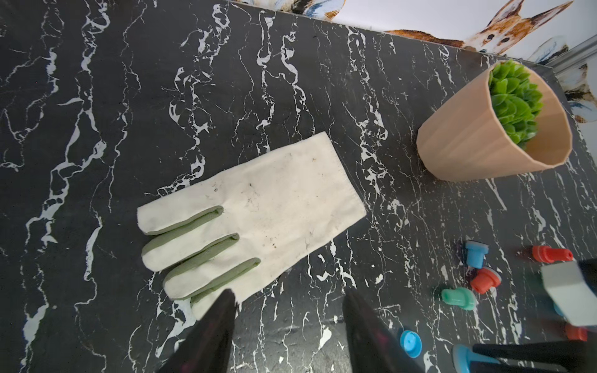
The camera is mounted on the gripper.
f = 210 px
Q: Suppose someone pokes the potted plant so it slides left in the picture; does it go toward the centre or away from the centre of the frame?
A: Toward the centre.
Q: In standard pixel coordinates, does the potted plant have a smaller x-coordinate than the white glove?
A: No.
